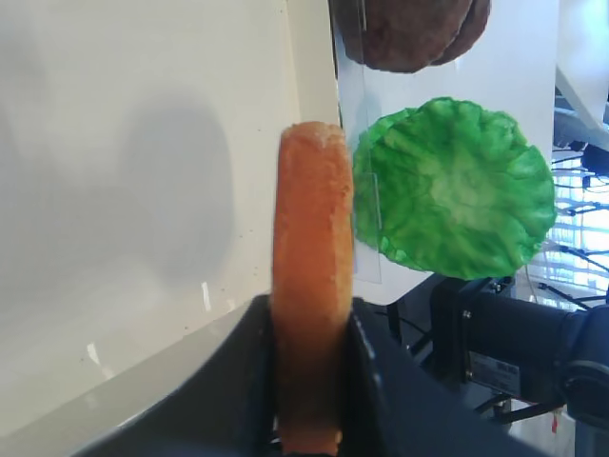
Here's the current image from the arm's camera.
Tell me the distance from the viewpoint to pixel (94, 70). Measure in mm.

196 mm.

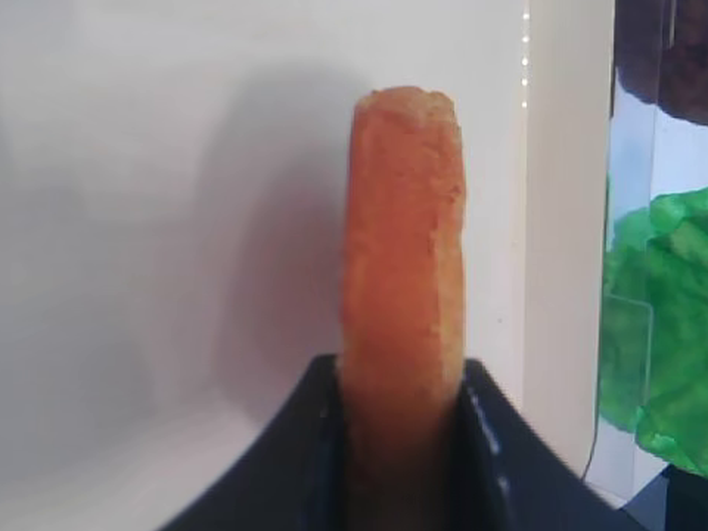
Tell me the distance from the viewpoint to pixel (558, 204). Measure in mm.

224 mm.

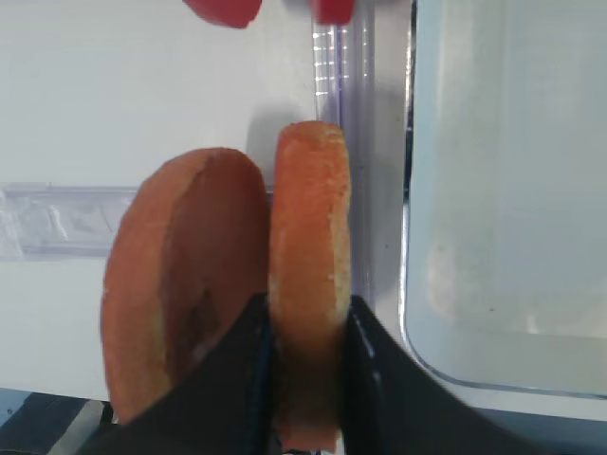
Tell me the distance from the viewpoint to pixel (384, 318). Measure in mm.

207 mm.

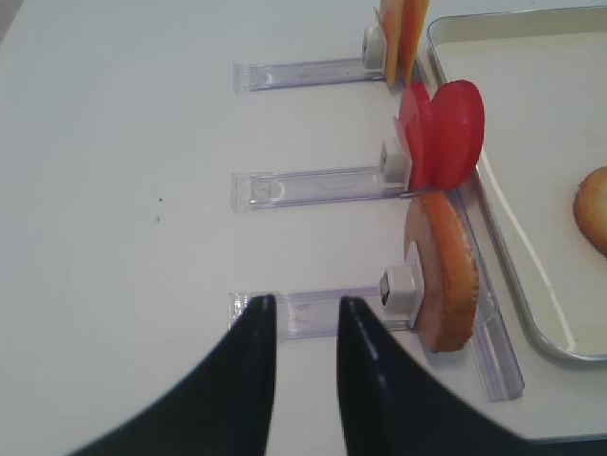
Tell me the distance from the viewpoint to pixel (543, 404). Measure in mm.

300 mm.

